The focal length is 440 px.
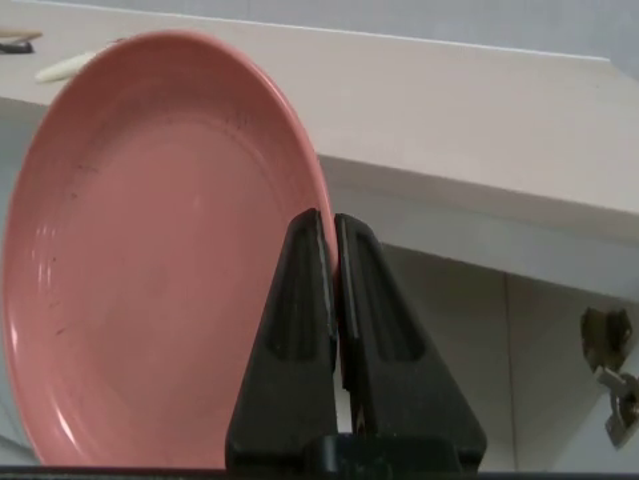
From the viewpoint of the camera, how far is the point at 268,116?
140 mm

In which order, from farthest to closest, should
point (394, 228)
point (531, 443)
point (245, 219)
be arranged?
point (531, 443) > point (394, 228) > point (245, 219)

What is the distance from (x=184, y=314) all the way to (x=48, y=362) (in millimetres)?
78

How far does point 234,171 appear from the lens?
15.9 centimetres

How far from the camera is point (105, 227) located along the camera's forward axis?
19.3 centimetres

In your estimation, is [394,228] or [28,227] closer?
[28,227]

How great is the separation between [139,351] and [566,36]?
736mm

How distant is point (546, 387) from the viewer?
445 mm

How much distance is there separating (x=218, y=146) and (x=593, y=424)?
31.9 centimetres

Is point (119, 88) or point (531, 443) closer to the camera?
point (119, 88)

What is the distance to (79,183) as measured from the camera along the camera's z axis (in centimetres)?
19.1

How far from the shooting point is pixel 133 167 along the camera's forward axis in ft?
0.60

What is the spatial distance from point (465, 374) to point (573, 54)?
1.642 ft

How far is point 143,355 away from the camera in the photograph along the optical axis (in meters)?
0.18

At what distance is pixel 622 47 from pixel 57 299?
0.78 meters

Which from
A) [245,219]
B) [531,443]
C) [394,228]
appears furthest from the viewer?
[531,443]

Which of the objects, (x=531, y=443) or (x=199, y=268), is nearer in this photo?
(x=199, y=268)

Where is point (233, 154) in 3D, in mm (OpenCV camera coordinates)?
(-32, -31, 158)

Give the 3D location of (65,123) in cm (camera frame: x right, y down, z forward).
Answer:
(-10.9, -5.0, 18.1)

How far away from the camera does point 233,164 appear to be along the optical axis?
0.16 metres

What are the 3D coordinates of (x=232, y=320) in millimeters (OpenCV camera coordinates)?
(-33, 30, 162)

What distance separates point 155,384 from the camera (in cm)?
18.0

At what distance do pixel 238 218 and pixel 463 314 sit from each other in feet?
2.22
